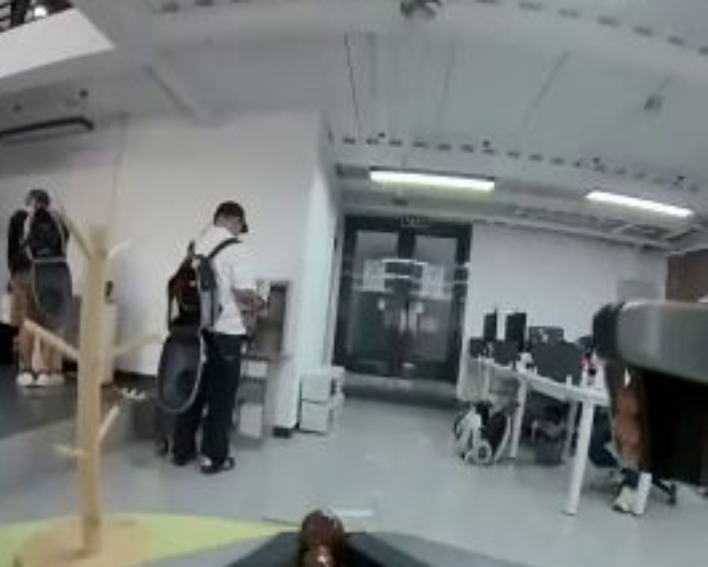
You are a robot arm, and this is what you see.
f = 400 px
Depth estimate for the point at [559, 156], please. approximately 429cm
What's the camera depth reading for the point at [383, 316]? approximately 586cm
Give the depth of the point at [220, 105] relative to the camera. approximately 383cm
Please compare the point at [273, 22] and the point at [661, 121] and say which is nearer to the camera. the point at [273, 22]
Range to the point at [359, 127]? approximately 420cm
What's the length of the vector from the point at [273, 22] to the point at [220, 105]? approximately 167cm
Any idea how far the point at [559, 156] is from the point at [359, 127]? approximately 224cm
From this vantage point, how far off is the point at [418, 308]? approximately 586cm
